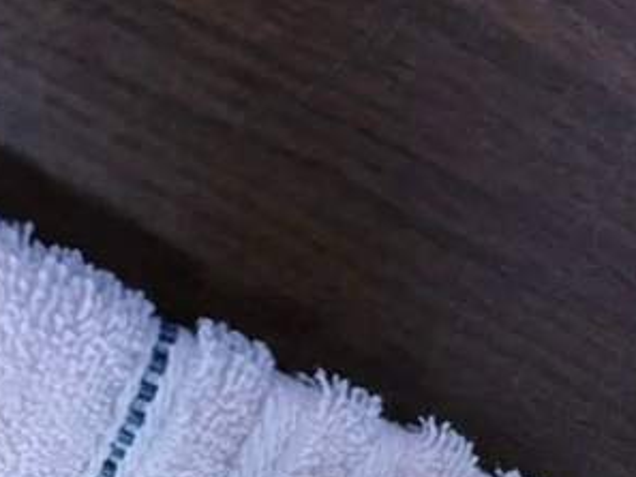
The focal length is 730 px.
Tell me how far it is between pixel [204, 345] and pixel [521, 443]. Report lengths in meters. 0.048
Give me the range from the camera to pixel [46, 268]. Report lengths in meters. 0.076
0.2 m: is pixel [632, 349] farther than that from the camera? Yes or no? No.
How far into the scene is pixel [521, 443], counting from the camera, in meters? 0.097
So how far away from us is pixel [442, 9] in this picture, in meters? 0.079
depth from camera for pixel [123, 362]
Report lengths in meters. 0.079
